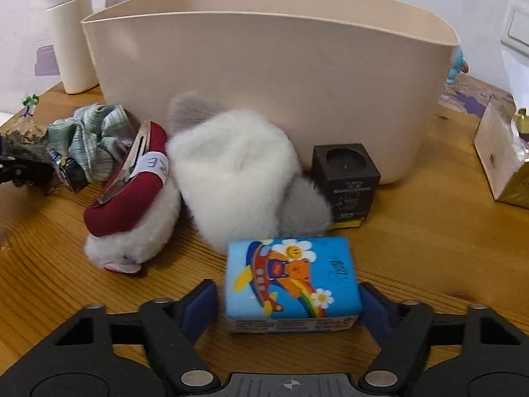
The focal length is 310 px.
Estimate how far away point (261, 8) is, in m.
0.309
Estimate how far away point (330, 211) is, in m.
0.178
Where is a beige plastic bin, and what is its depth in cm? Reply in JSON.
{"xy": [334, 65], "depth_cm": 15.6}
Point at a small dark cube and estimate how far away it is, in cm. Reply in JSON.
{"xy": [346, 175], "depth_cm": 17.1}
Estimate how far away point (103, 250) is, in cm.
14.9
